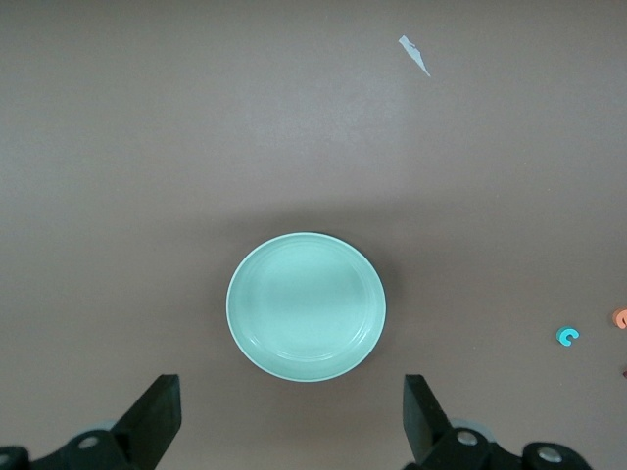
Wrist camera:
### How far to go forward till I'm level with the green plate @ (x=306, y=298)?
About 0.319 m.

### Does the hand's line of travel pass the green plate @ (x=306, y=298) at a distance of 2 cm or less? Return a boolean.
False

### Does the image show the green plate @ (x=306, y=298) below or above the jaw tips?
Above.

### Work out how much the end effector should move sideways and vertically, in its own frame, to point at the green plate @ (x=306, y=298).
0.004 m to the left, 0.041 m down.

